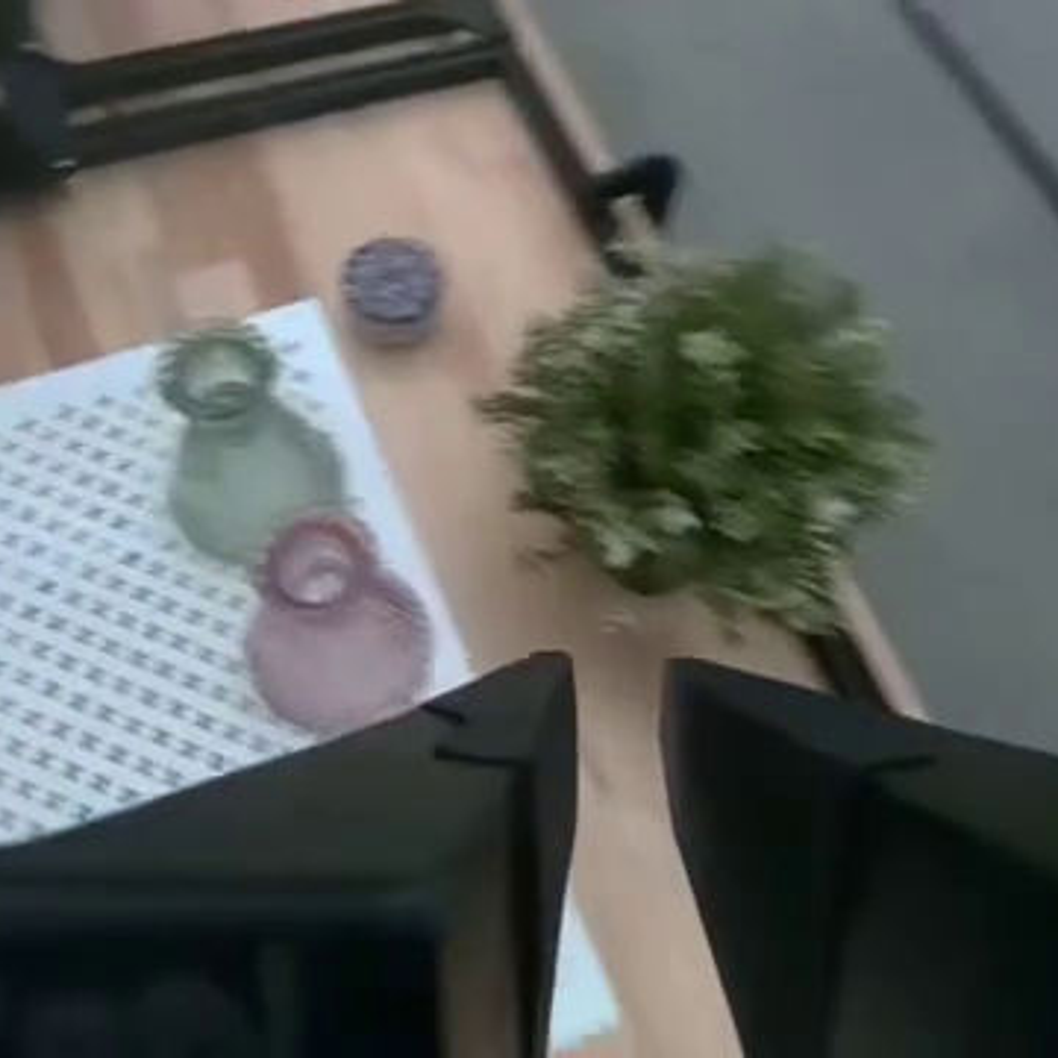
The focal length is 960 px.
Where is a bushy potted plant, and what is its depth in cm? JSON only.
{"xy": [700, 415], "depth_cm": 38.4}
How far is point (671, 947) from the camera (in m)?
0.479
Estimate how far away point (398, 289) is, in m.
0.579
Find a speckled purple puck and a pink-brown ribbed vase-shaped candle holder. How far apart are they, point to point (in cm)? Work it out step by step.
Speckled purple puck: pixel (389, 277), depth: about 58.2 cm
Pink-brown ribbed vase-shaped candle holder: pixel (362, 642), depth: about 33.6 cm
Offset in the image plane: about 19.6 cm
Depth offset = 58.2 - 33.6 = 24.6 cm
Total distance = sqrt(offset in the image plane^2 + depth offset^2) = sqrt(19.6^2 + 24.6^2) = 31.5 cm
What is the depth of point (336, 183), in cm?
65.6
